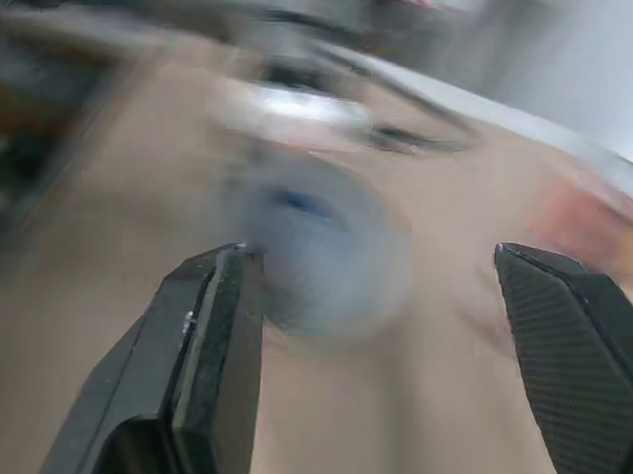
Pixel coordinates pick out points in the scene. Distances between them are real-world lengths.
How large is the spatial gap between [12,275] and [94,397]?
0.24 m

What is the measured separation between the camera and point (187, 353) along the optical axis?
0.216 ft

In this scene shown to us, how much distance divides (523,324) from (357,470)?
0.19m

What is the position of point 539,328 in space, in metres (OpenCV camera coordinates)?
(0.037, 0.015, 0.084)

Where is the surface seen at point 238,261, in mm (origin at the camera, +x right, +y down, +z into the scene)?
(-13, 4, 85)

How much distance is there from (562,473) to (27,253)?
0.28m

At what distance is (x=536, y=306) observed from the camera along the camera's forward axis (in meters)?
0.09

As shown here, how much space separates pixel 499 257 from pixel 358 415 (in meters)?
0.20

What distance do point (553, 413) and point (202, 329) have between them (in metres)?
0.05

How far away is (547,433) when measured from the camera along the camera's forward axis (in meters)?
0.08

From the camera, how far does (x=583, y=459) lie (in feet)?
0.23

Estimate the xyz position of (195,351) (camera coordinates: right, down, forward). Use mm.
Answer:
(-15, 14, 66)

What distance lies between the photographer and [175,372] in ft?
0.21

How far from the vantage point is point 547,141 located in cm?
75.0

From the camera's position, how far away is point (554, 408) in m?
0.08

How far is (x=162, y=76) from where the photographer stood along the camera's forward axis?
462 millimetres

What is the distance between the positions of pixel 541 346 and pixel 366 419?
0.21m

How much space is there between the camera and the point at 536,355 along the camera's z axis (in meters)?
0.09
